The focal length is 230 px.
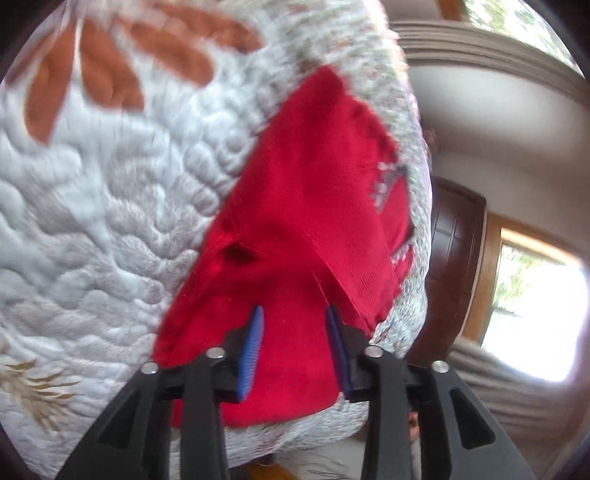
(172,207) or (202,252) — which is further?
(202,252)

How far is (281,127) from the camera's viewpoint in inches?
5.75

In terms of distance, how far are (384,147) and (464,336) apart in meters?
1.476

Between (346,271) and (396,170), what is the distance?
154mm

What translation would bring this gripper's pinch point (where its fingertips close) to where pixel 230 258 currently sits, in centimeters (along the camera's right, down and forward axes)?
(-4.5, -3.0, 2.3)

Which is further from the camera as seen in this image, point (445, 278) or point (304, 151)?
point (445, 278)

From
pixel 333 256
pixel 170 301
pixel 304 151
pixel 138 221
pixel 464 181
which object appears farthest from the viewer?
pixel 464 181

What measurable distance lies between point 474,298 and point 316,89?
161.9 cm

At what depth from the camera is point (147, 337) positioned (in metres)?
0.121

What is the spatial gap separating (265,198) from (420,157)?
0.293m

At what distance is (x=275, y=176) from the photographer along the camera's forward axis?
150mm

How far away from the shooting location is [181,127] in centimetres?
10.3

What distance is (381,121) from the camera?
8.59 inches

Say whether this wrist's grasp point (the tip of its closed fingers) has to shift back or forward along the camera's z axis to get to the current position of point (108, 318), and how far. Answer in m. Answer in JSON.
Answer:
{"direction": "back", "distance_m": 0.034}

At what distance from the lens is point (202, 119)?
112mm

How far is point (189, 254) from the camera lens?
136 mm

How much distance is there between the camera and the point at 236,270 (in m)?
0.159

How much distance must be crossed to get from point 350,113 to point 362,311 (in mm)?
270

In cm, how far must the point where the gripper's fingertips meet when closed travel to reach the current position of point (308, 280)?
8.2

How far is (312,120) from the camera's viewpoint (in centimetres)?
15.6

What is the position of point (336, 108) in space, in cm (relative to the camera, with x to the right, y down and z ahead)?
(3.4, -11.8, 15.8)

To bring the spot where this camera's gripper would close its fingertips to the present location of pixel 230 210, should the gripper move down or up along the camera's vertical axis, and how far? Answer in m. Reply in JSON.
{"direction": "up", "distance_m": 0.062}

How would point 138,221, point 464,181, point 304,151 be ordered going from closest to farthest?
point 138,221, point 304,151, point 464,181

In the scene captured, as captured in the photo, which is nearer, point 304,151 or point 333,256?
point 304,151

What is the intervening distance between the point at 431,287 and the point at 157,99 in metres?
1.518

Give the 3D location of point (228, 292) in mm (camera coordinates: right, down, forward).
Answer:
(-50, 31, 163)

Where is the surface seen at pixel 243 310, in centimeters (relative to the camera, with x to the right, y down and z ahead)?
(-4.1, 4.6, 17.1)
